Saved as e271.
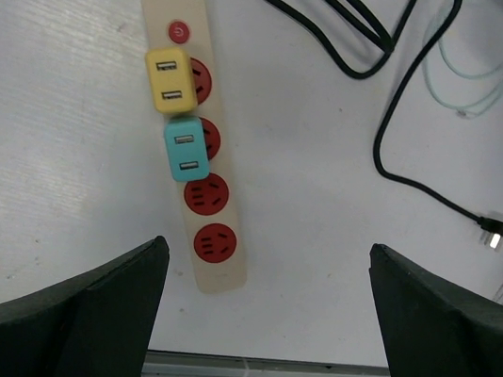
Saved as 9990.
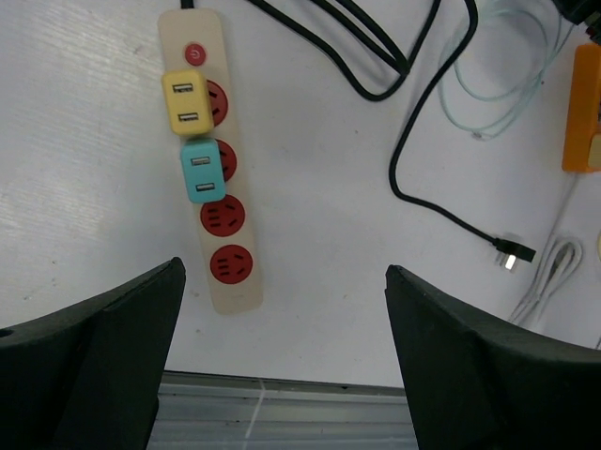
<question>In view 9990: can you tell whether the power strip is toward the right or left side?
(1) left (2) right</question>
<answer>1</answer>
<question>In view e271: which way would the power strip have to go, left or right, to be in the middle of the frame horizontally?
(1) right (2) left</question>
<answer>1</answer>
